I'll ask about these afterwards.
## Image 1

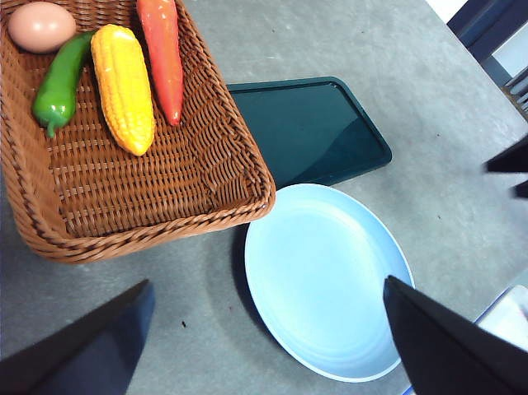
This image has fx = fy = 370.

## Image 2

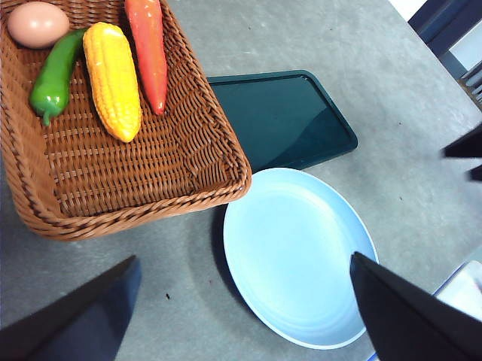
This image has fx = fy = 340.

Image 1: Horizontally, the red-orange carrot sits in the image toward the left.
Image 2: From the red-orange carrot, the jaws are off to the right as seen in the photo.
